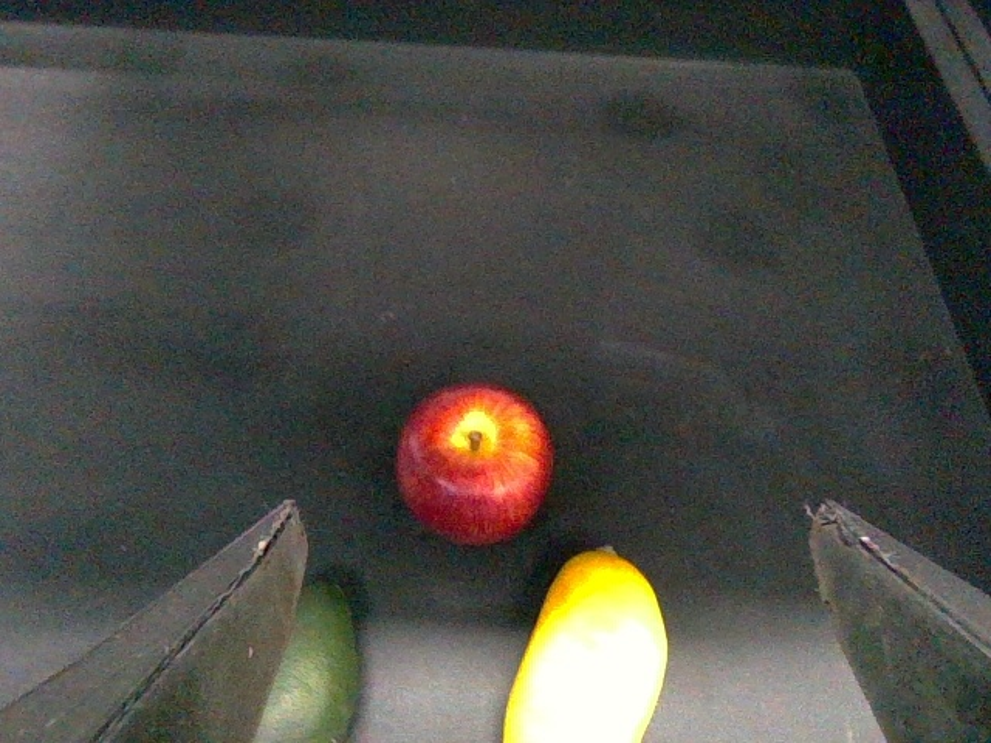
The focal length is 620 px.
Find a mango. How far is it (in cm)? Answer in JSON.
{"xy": [589, 658], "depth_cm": 25.2}
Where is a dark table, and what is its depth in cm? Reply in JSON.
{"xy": [466, 203], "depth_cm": 45.1}
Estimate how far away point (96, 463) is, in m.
0.35
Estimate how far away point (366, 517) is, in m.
0.33
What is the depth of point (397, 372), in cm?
37.9
